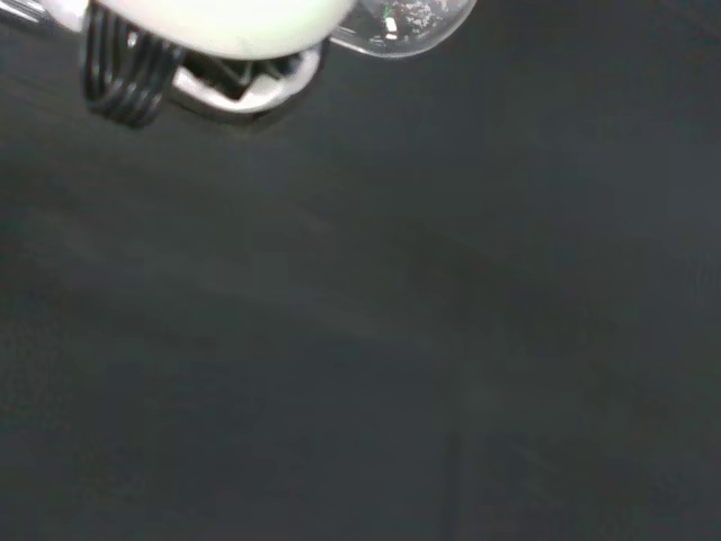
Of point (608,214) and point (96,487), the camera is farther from point (608,214).
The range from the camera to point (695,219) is 55 cm.
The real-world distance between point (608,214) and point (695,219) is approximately 9 cm.
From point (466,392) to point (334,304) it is 9 cm.
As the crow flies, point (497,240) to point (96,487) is 28 cm.
